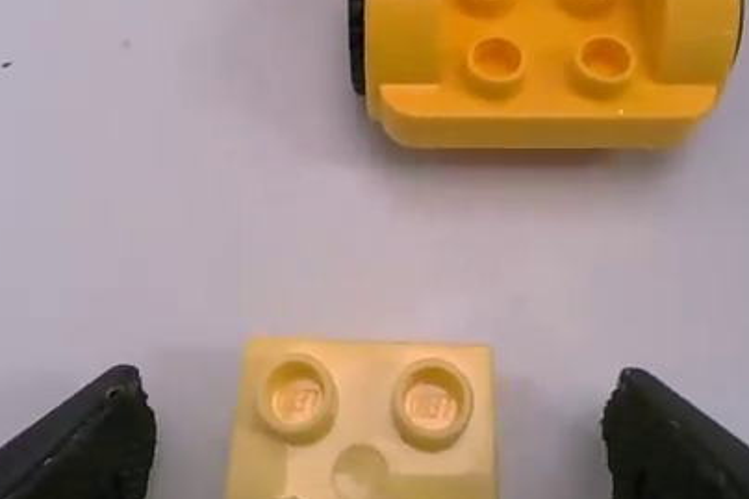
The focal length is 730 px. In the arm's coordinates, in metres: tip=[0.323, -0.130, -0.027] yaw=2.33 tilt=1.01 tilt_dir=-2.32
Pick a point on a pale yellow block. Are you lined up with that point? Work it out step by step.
Pale yellow block: at (368, 473)
Where the gripper would land if lowered vertically: (375, 408)
Error right in the image ≈ 0.000 m
Error up in the image ≈ -0.008 m
Image right, in the arm's axes = (cos(yaw), sin(yaw)) = (cos(2.33), sin(2.33)) = (-0.688, 0.725)
Image up, in the arm's axes = (-sin(yaw), cos(yaw)) = (-0.725, -0.688)
Move = error right × image right + error up × image up = 0.000 × (-0.688, 0.725) + (-0.008) × (-0.725, -0.688) = (0.006, 0.006) m
Goal = tip + move = (0.323, -0.130) + (0.006, 0.006) = (0.329, -0.124) m
Distance to move = √(0.006² + 0.006²) = 0.008 m
Lined up (within 0.02 m)? 0.008 < 0.02, so yes
